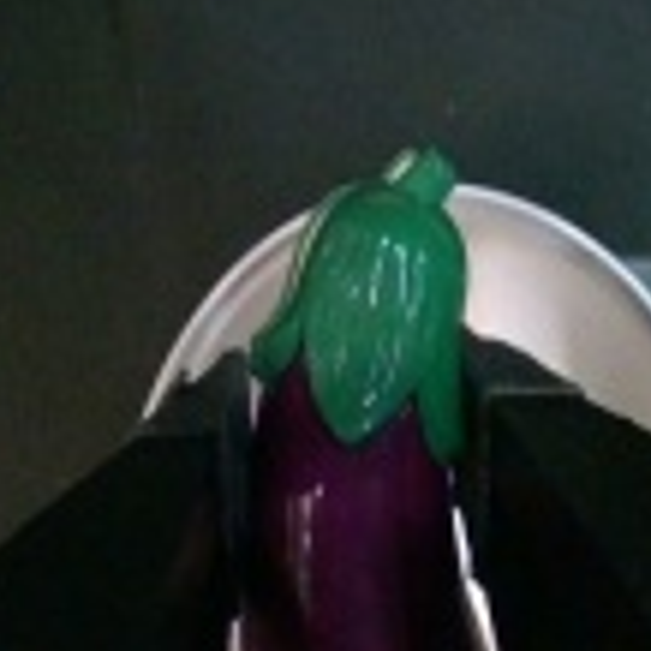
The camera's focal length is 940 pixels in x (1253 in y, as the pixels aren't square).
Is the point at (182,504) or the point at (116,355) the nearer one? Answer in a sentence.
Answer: Between the point at (182,504) and the point at (116,355), the lens is nearest to the point at (182,504).
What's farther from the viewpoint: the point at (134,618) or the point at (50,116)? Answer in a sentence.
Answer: Depth comparison of the point at (134,618) and the point at (50,116): the farther is the point at (50,116).
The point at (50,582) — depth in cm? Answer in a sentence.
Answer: From the viewpoint of this photo, the point at (50,582) is 8.3 cm away.
